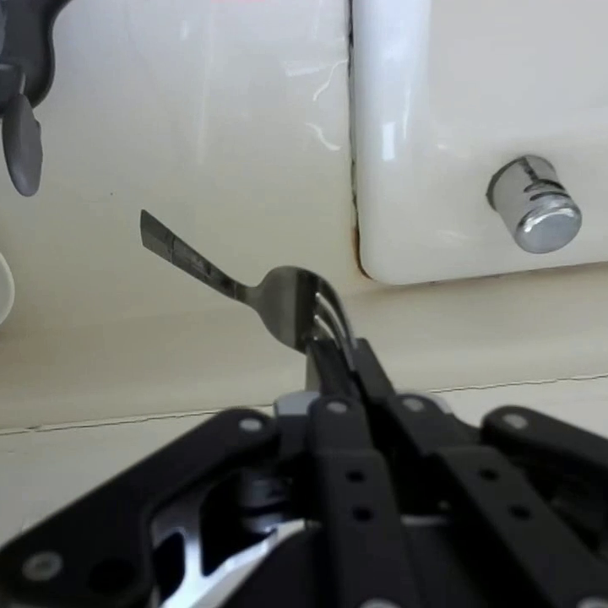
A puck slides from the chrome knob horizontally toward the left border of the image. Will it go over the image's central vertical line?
yes
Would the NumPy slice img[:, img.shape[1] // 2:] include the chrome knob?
yes
